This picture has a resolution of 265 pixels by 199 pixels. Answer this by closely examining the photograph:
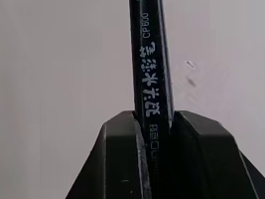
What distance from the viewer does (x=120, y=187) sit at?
2.51 inches

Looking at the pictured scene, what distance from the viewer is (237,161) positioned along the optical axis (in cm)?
6.9

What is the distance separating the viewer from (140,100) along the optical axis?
3.58 inches

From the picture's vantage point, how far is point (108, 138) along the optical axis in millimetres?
75

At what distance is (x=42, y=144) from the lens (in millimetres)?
144

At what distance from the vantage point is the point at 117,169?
0.07 meters

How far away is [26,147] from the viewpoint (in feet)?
0.47

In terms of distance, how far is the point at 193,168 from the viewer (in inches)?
2.83

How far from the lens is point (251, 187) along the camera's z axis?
0.07 metres
